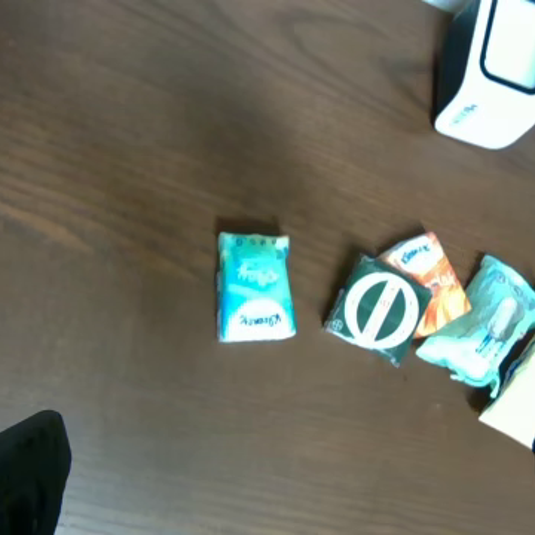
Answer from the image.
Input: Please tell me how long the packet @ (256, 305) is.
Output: Around 0.072 metres, longest side.
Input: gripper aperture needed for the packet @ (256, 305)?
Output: 0.049 metres wide.
